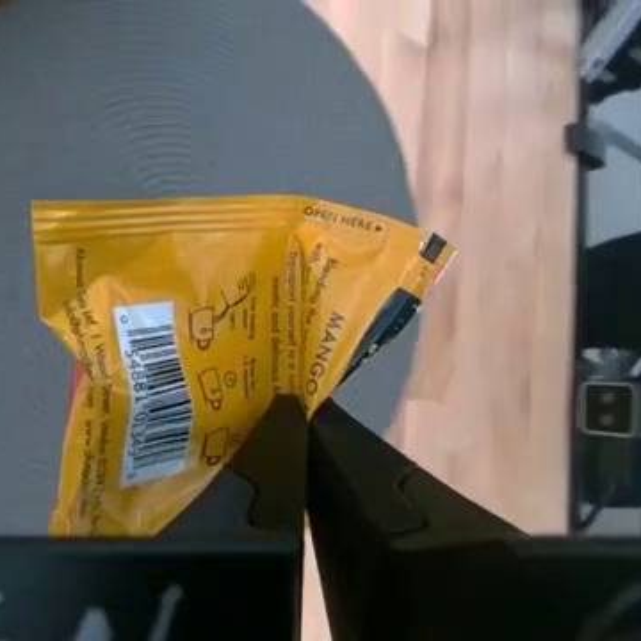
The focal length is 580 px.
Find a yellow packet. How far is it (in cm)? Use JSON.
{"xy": [214, 296], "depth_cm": 10.7}
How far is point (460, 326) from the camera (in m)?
0.435
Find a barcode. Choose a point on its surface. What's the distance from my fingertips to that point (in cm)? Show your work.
Where the fingertips would meet: at (305, 426), depth ≈ 11.0 cm
Barcode: at (159, 435), depth ≈ 10.6 cm
Forward = object depth − fingertip depth = 10.6 − 11.0 = -0.4 cm
Right of the fingertips ≈ -2.7 cm
Down from the fingertips ≈ 0.1 cm
Straight-line distance = √(forward² + right² + down²) = √((-0.4)² + (-2.7)² + 0.1²) = 2.7 cm
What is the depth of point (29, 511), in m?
0.273
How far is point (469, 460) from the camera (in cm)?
42.9
